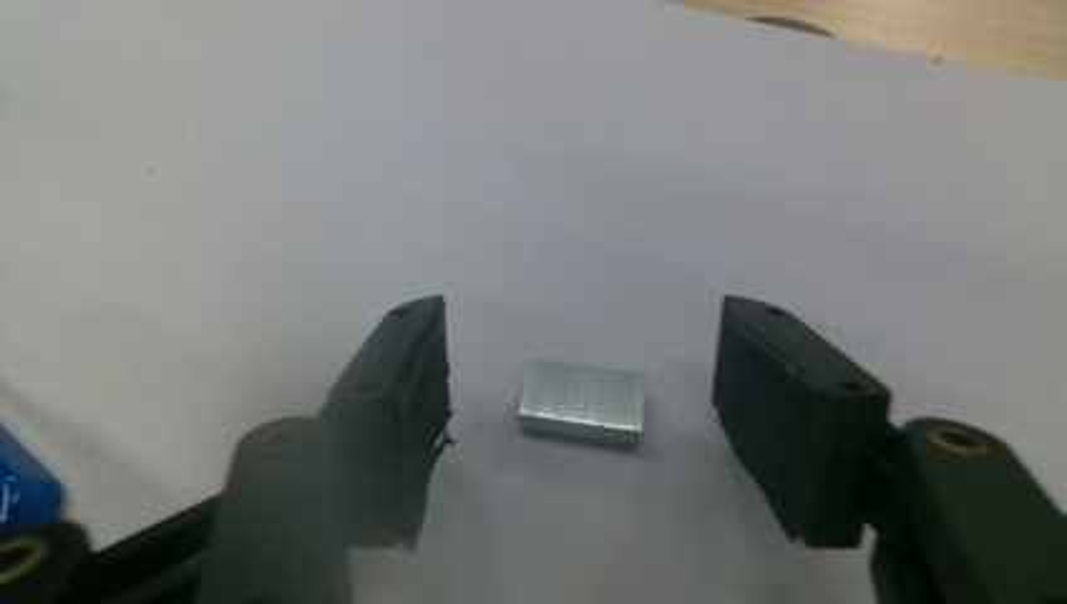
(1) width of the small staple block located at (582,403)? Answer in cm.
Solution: about 1.4 cm
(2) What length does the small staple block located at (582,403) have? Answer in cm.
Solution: about 2.3 cm
